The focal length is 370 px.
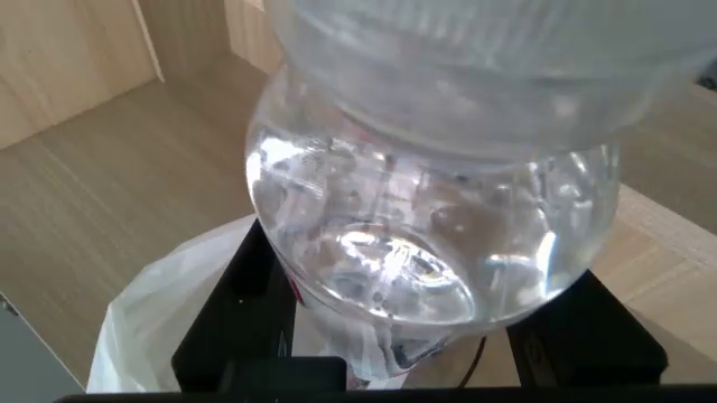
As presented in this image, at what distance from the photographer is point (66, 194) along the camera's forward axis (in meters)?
0.435

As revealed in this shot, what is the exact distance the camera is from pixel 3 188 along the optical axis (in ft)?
1.401

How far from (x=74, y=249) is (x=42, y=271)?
3.4 cm

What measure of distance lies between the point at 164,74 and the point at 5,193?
272mm

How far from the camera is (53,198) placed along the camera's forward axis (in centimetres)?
42.9

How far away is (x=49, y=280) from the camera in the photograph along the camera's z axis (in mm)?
374

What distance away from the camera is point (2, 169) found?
0.440 metres

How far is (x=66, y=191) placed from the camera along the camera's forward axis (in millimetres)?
437

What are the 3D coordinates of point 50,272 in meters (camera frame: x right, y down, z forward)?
(-0.324, 0.076, 0.379)

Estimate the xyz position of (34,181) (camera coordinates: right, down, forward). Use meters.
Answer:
(-0.394, -0.022, 0.438)

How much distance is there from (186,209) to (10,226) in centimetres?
18.2

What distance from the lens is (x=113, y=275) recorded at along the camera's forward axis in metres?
0.387

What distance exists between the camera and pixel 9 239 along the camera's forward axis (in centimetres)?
39.3

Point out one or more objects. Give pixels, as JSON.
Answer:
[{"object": "water bottle", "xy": [437, 224]}, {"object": "bag", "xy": [157, 324]}]
